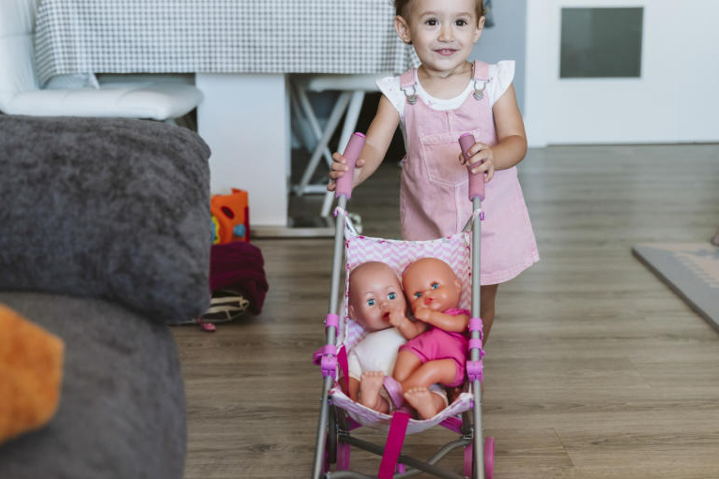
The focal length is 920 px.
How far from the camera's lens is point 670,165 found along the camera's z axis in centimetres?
433

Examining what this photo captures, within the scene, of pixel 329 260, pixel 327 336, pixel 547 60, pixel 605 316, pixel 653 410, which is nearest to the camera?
pixel 327 336

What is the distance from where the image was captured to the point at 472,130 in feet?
5.49

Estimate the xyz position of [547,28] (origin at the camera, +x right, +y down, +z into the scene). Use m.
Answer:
(0.97, -1.09, 4.75)

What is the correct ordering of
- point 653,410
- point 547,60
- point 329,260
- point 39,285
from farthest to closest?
point 547,60 → point 329,260 → point 653,410 → point 39,285

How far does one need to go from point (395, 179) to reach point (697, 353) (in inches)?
86.5

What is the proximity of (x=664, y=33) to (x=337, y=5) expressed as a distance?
2708 millimetres

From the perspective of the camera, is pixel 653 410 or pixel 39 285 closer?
pixel 39 285

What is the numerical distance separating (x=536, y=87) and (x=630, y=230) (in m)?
1.80

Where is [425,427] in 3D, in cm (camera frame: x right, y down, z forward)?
(9, 27, 132)

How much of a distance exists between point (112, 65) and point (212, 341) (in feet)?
3.30

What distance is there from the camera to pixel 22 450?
0.73m

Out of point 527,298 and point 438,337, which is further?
point 527,298

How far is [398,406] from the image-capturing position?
1366 millimetres

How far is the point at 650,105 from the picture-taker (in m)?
4.93

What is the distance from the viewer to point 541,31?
474cm

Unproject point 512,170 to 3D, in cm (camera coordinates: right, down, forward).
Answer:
(29, -13, 175)

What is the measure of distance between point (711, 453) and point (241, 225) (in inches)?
62.8

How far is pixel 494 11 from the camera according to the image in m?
4.66

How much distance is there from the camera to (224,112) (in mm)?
3010

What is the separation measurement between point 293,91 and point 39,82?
1408mm

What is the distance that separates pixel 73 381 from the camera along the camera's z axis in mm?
829
